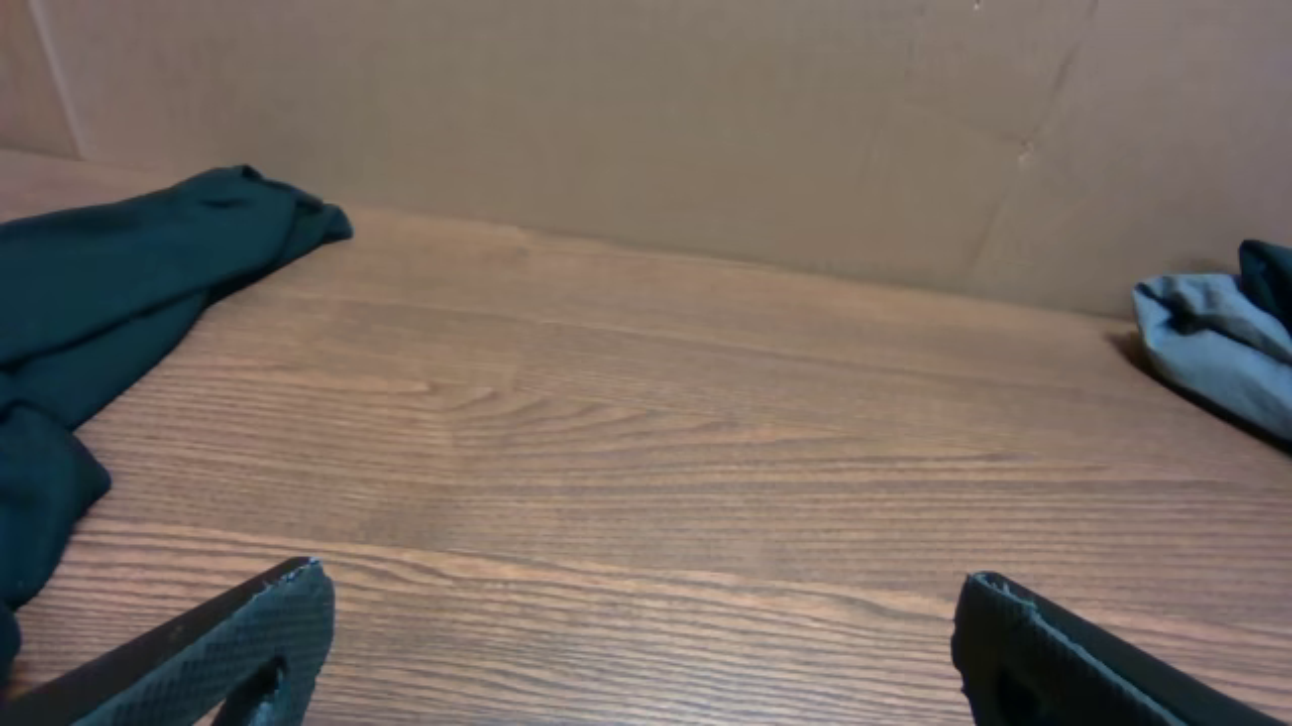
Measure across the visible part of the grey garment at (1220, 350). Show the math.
Physical span ≈ 8.6 cm
Opposite edges: (1198, 393), (1246, 300)
Span in pixels = √((1246 − 1198)² + (393 − 300)²) = 105 px
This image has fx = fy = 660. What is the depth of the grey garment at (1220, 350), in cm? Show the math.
Depth = focal length × physical span / span in pixels = 660 × 8.6 / 105 = 54.1 cm
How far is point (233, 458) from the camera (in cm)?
31.0
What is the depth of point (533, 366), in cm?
42.0
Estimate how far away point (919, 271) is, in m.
0.652
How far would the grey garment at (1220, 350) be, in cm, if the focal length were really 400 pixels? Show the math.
Depth = focal length × physical span / span in pixels = 400 × 8.6 / 105 = 32.8 cm
